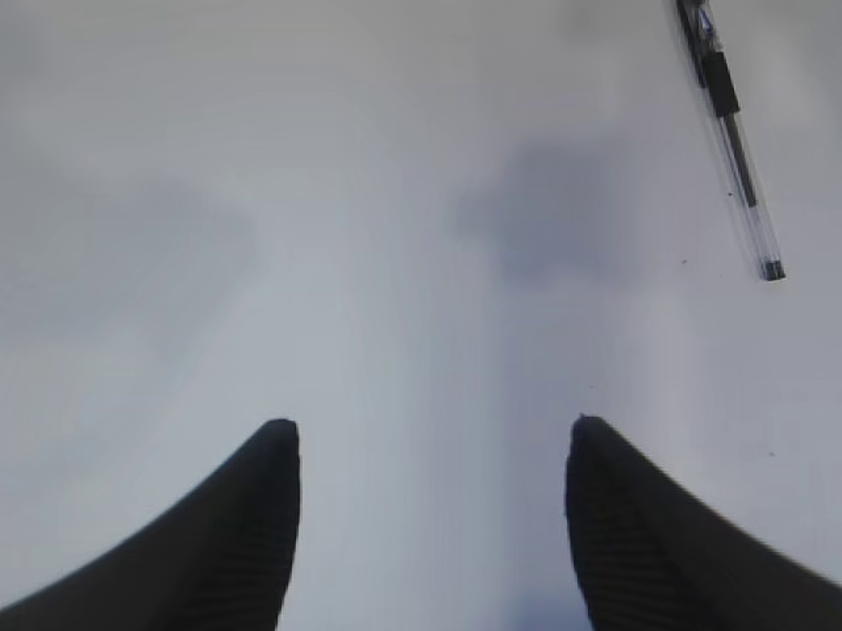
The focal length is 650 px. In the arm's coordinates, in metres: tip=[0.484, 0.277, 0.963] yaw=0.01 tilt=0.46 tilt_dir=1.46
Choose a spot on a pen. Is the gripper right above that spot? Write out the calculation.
Pen: at (705, 51)
Spot straight below the gripper: (405, 394)
Gap right in the image ≈ 0.143 m
Gap up in the image ≈ 0.165 m
Image right, in the arm's axes = (cos(yaw), sin(yaw)) = (cos(0.01), sin(0.01)) = (1.000, 0.010)
Image up, in the arm's axes = (-sin(yaw), cos(yaw)) = (-0.010, 1.000)
Move = gap right × image right + gap up × image up = 0.143 × (1.000, 0.010) + 0.165 × (-0.010, 1.000) = (0.141, 0.166) m
Target = tip + move = (0.484, 0.277) + (0.141, 0.166) = (0.625, 0.443) m
Length of the move = √(0.141² + 0.166²) = 0.218 m
Lined up (within 0.02 m)? 0.218 ≥ 0.02, so no
